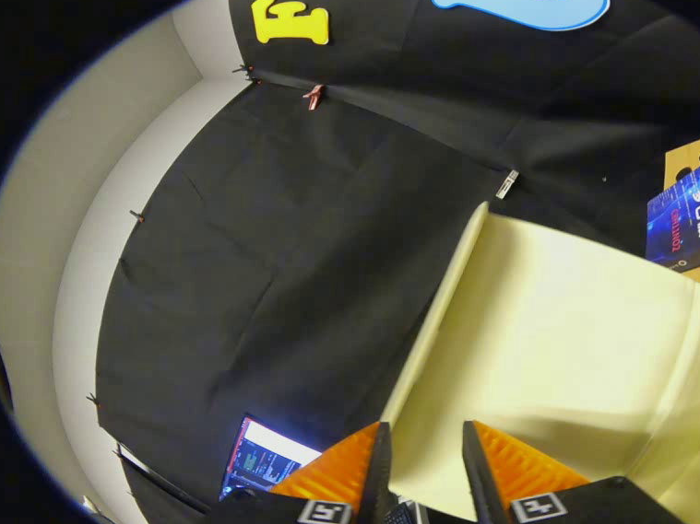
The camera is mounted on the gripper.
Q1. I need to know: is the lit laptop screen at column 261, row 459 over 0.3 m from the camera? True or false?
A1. True

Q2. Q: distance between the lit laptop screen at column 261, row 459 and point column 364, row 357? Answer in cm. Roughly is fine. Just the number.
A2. 45

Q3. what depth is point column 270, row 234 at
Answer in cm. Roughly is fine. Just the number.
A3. 95

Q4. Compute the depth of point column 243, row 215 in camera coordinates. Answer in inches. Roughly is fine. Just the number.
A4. 39

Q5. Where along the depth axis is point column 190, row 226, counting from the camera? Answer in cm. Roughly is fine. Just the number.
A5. 101

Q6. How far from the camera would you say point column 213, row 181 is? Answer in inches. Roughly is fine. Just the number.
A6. 41

